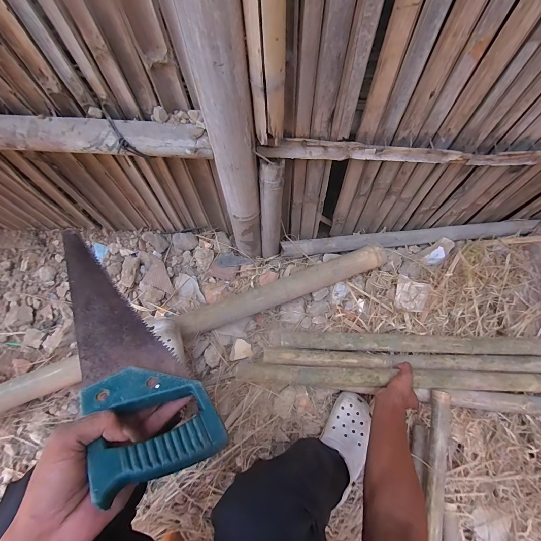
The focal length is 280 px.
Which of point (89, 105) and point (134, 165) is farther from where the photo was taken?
point (134, 165)

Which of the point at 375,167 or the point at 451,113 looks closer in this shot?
the point at 451,113

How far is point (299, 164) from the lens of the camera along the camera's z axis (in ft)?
1.91

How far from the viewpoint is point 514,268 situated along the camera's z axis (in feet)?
2.58

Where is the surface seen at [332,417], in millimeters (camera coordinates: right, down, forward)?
(146, 348, 668)

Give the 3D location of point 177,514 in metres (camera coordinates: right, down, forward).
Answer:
(-0.204, 0.538, 0.624)

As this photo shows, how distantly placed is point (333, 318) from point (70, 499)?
2.137 ft

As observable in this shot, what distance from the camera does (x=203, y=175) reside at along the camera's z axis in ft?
2.08

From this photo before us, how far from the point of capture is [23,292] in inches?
30.27

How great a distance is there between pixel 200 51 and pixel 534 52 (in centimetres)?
47.3

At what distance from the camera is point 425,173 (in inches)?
24.95

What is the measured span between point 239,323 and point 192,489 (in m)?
0.38

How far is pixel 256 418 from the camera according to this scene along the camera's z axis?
0.70 metres

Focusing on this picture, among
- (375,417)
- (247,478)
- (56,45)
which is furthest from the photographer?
(375,417)

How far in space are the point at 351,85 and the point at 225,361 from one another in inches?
25.49

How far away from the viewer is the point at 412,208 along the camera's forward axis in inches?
29.26

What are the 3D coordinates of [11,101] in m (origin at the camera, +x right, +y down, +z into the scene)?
(-0.418, -0.273, 0.458)

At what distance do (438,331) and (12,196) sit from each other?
3.718 ft

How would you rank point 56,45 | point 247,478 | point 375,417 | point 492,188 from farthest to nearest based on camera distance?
point 492,188 → point 375,417 → point 56,45 → point 247,478

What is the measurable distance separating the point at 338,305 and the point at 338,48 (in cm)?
57.5

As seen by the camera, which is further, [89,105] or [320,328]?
[320,328]

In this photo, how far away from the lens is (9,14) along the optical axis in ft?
1.20

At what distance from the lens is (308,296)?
0.79m
